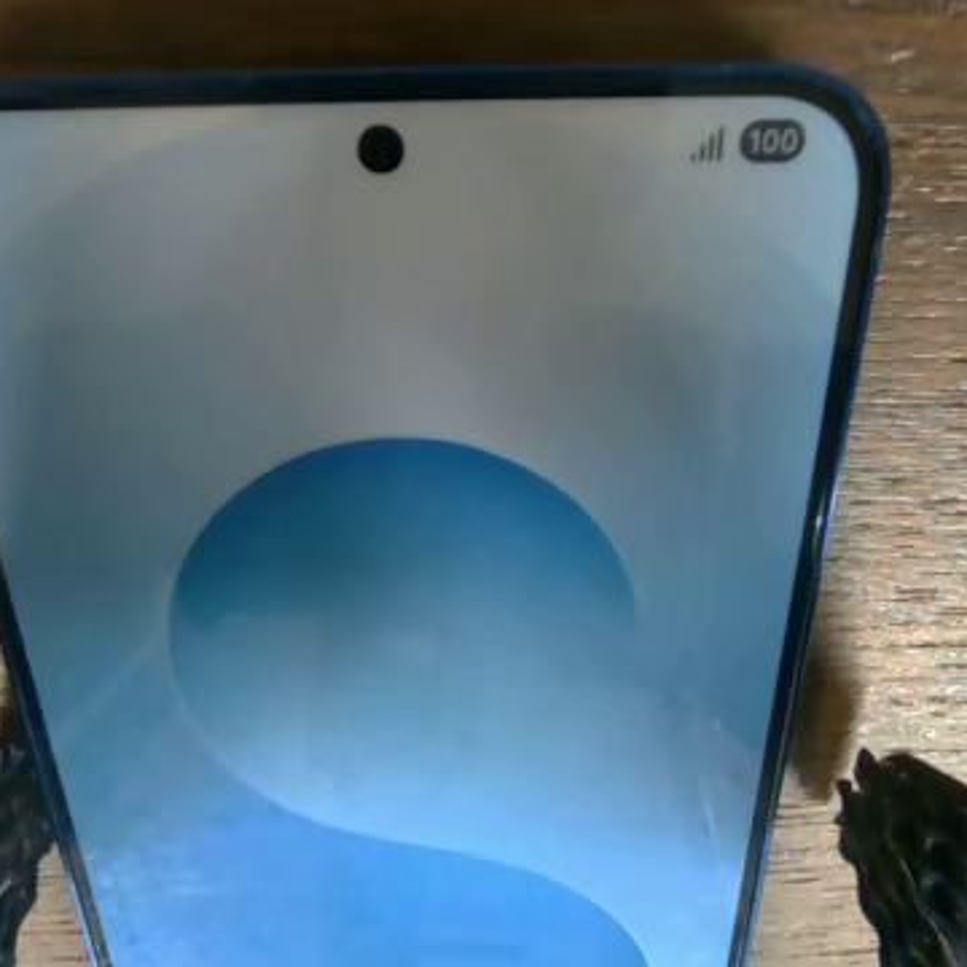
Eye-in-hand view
**Question:** In this wrist-cam shot, should you move up or down to point straight at the phone @ column 388, row 337?
**Answer:** up

**Question:** How far should you strafe to line up with the phone @ column 388, row 337? (in millimetres)
**Answer:** left 5

